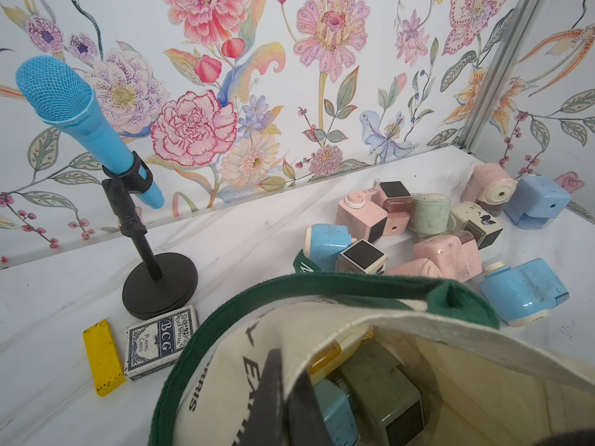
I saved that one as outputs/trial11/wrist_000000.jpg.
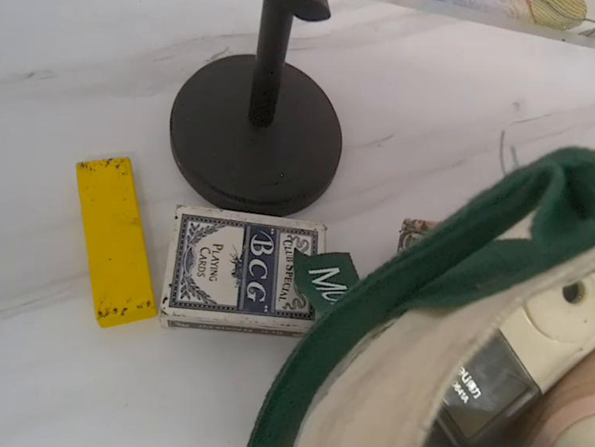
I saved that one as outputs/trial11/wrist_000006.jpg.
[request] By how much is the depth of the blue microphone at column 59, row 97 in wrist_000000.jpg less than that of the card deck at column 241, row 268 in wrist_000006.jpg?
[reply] 9.0 centimetres
